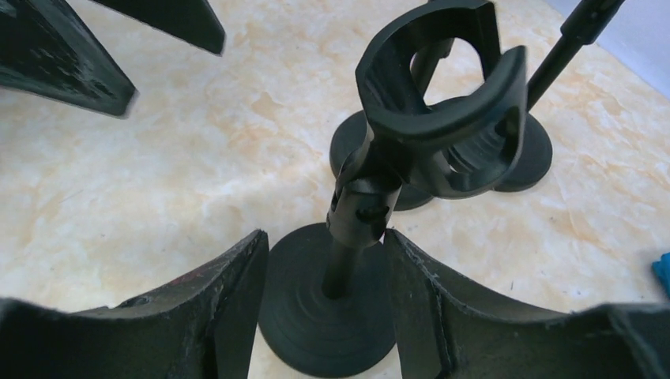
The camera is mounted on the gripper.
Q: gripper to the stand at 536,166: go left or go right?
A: right
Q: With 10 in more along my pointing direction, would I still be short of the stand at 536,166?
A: no
